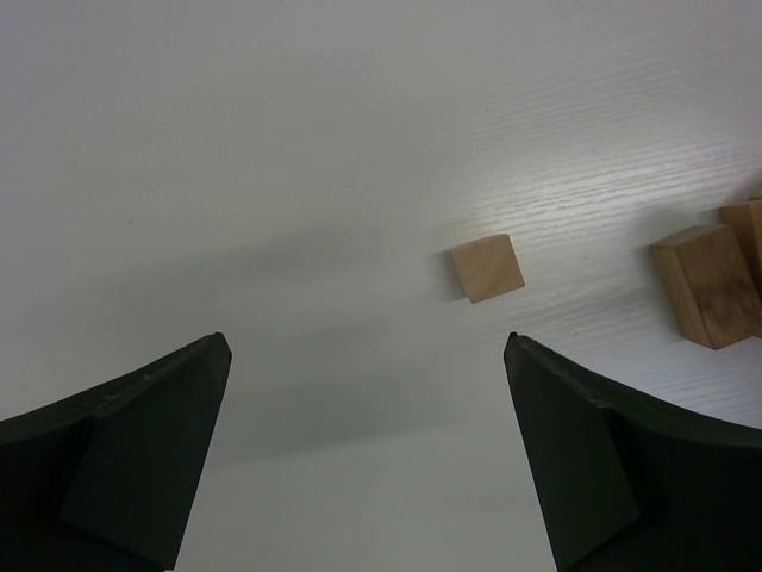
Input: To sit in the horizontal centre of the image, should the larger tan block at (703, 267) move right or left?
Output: left
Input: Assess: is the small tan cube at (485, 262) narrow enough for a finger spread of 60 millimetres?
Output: yes
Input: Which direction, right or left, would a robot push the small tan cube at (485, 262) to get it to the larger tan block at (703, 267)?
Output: right
